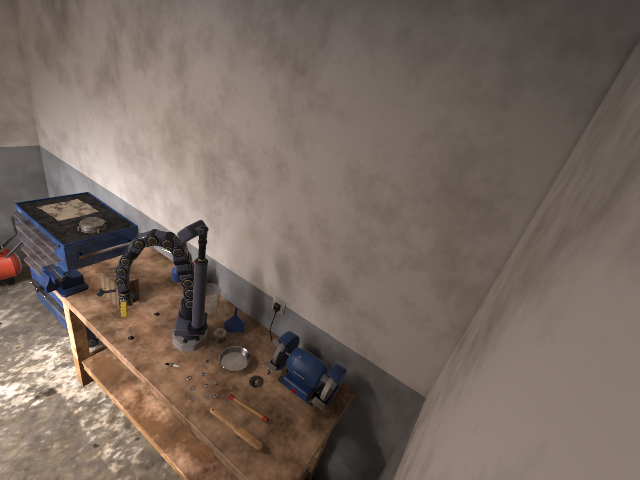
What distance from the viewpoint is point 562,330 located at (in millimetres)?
340

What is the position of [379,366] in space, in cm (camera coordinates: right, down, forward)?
(27.6, 58.6, 147.8)

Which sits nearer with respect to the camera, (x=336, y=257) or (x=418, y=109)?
(x=418, y=109)

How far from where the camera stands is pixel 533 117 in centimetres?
91.2

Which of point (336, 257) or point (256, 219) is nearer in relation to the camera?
point (336, 257)

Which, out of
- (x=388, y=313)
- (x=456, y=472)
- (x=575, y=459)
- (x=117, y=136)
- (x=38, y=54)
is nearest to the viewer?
(x=575, y=459)

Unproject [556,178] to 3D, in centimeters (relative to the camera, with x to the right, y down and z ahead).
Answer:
(68.3, -17.8, 92.2)

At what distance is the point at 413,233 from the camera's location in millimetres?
1204

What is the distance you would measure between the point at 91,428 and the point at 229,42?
2.35m

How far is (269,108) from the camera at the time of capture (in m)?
1.39

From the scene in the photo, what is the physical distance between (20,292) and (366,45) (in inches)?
133.57

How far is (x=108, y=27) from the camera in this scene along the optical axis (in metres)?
1.82

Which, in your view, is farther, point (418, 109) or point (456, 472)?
point (418, 109)

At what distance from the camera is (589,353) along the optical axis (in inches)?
10.40

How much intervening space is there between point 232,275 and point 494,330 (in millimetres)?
1482

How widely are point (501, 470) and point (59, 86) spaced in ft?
10.45

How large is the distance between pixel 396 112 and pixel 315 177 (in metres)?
0.42

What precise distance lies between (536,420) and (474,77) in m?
0.97

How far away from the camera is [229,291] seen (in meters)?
1.93

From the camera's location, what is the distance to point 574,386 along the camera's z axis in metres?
0.26

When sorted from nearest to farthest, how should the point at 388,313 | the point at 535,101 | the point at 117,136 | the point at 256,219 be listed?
the point at 535,101 < the point at 388,313 < the point at 256,219 < the point at 117,136

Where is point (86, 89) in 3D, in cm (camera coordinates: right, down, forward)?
(-156.6, -100.9, 213.9)

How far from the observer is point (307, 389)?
1484mm
